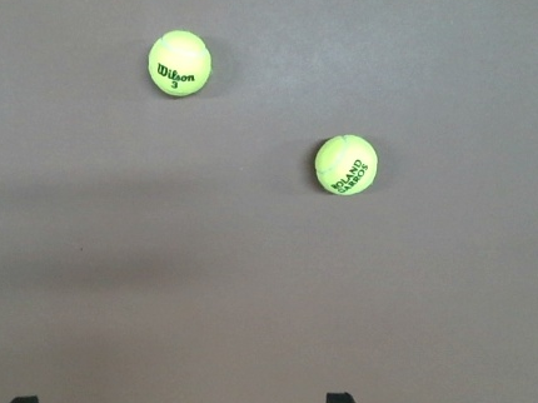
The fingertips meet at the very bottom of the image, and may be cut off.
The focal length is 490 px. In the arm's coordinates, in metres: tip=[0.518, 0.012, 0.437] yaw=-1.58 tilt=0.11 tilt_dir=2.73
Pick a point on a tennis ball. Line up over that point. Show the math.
Tennis ball: at (180, 66)
Spot straight below the gripper: (218, 196)
Offset right in the picture ≈ -0.036 m
Offset up in the picture ≈ 0.148 m
Picture right, in the arm's axes = (cos(yaw), sin(yaw)) = (cos(-1.58), sin(-1.58)) = (-0.009, -1.000)
Picture up, in the arm's axes = (-sin(yaw), cos(yaw)) = (1.000, -0.009)
Move = offset right × picture right + offset up × picture up = -0.036 × (-0.009, -1.000) + 0.148 × (1.000, -0.009) = (0.148, 0.035) m
Goal = tip + move = (0.518, 0.012) + (0.148, 0.035) = (0.666, 0.047) m
Length of the move = √(0.148² + 0.035²) = 0.152 m
Lined up before moving (within 0.02 m)? 0.152 ≥ 0.02, so no
